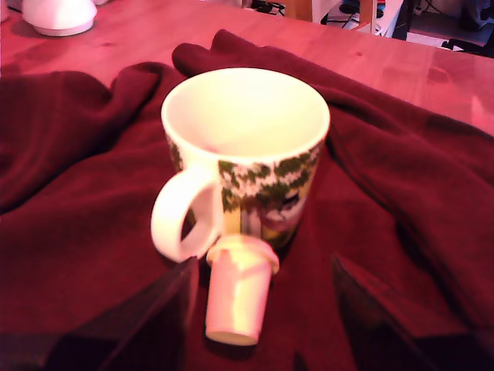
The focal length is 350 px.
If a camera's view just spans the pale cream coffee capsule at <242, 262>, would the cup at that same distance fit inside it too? no
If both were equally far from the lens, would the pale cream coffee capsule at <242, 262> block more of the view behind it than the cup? no
